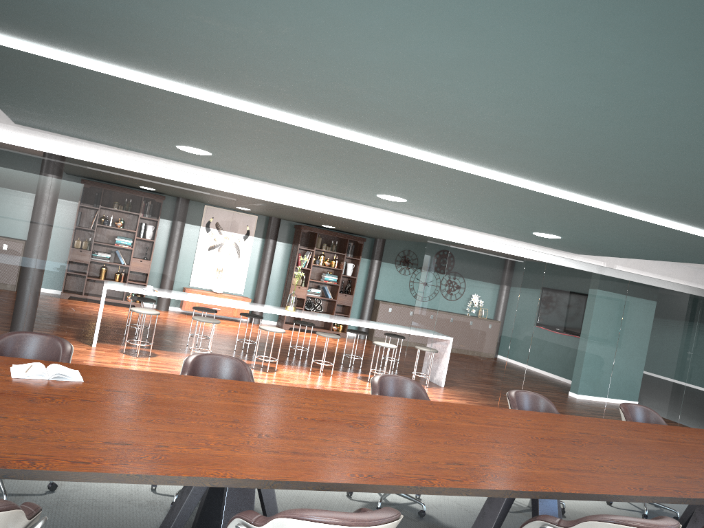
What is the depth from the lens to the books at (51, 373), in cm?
272.6
